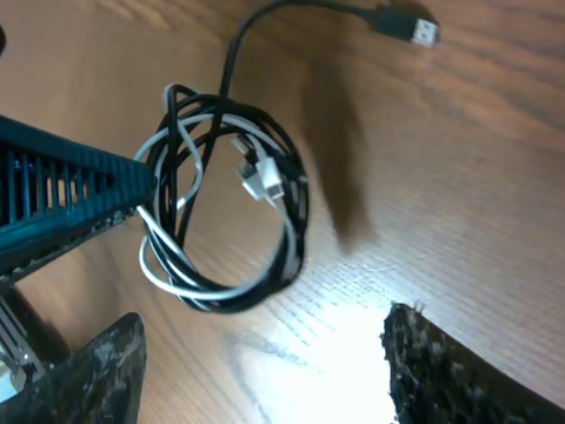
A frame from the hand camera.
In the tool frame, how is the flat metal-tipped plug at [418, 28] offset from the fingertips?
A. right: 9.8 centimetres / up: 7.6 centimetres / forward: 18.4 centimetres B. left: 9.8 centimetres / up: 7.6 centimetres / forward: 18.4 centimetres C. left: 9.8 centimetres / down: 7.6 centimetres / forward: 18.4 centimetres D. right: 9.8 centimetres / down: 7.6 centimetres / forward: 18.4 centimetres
A
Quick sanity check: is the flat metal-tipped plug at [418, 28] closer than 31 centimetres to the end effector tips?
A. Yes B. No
A
